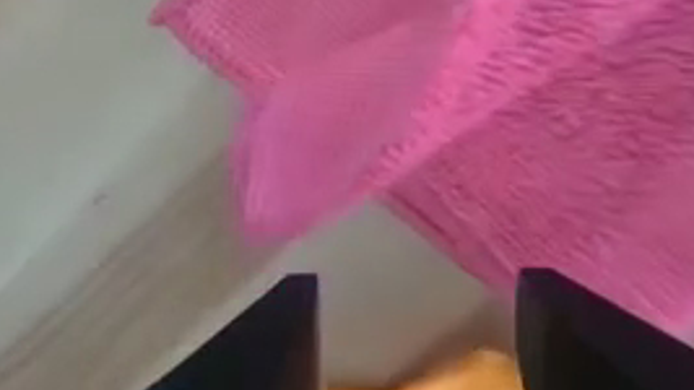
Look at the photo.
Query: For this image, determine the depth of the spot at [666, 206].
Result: The range from the camera to the spot at [666, 206] is 19.3 cm.
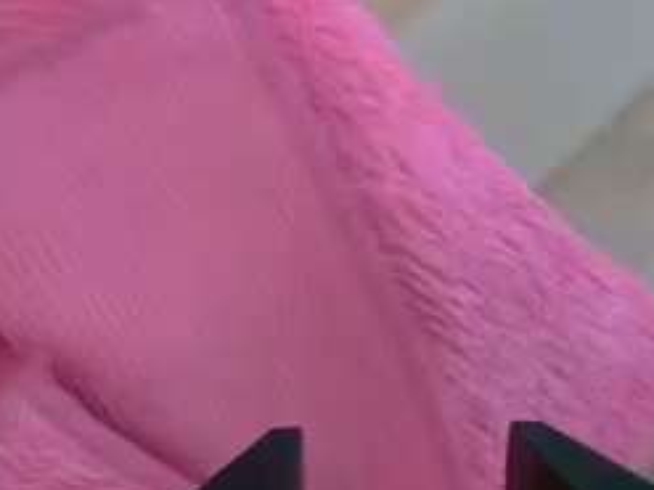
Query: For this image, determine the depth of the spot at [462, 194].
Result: The range from the camera to the spot at [462, 194] is 15.3 cm.
